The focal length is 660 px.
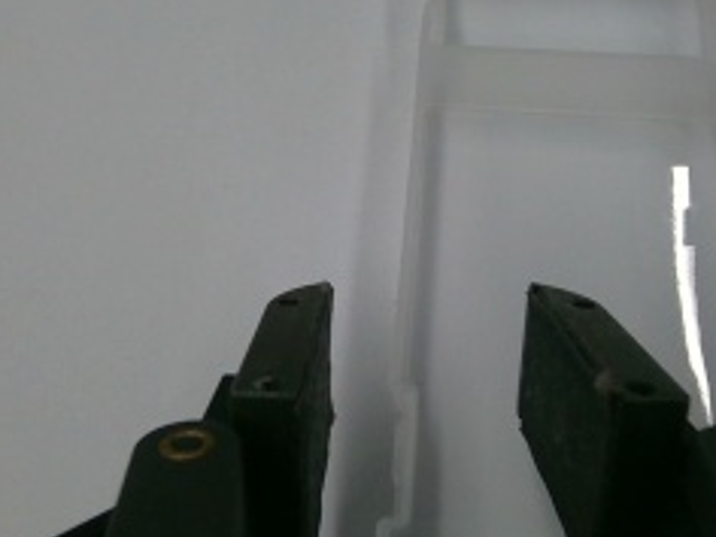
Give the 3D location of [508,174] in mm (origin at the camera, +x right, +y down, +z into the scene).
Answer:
(35, -22, 153)

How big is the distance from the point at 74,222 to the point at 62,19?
6.6 cm

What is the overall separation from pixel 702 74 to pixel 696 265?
53 mm

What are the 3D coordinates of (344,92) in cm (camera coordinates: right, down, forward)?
(-0.3, -4.4, 16.6)

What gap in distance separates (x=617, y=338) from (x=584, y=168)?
0.079 m

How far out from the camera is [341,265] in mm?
145

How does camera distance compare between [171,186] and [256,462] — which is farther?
[171,186]

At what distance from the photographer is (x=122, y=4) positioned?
0.603 ft

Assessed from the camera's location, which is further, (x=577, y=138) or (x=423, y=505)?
(x=577, y=138)

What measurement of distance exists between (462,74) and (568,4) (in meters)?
0.037

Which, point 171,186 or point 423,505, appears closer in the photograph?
point 423,505

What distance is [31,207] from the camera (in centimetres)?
15.7

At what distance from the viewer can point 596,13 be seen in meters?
0.172

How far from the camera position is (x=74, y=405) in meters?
0.135

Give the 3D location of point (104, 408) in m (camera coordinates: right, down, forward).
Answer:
(-0.052, 0.029, 0.134)

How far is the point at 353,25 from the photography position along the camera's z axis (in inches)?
6.89

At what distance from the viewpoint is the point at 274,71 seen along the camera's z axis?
0.170 m

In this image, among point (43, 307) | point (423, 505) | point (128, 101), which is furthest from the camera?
point (128, 101)

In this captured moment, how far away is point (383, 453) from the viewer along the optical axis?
0.418 ft

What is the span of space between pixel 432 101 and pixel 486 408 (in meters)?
0.076

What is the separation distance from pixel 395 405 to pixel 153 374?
5.1 centimetres

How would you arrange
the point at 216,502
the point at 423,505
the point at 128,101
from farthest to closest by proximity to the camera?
the point at 128,101
the point at 423,505
the point at 216,502

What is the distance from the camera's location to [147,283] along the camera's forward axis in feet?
0.479
